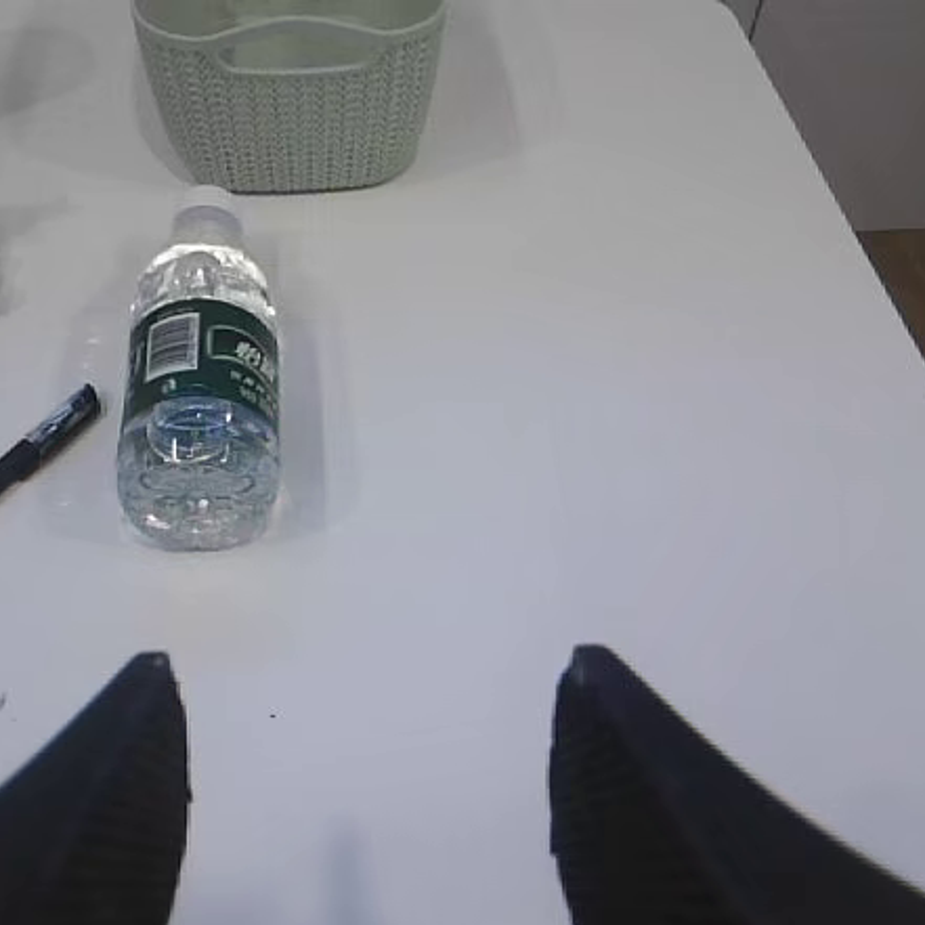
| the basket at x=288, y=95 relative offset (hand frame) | 0.03 m to the left, then 0.03 m up, then 0.41 m forward |
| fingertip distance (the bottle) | 0.25 m |
